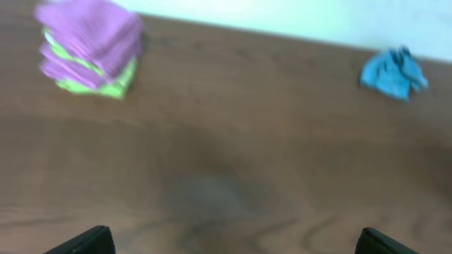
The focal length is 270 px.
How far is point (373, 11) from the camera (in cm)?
73.9
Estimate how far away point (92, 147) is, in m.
0.461
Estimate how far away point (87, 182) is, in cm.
42.9
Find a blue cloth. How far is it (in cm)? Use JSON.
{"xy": [392, 72], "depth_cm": 71.0}
